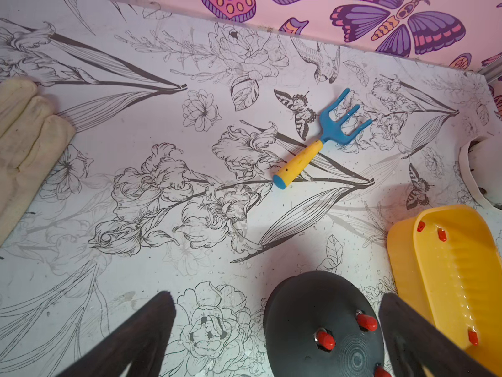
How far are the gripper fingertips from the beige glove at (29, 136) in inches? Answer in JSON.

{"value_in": 12.7}

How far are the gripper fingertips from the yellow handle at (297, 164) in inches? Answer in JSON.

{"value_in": 9.3}

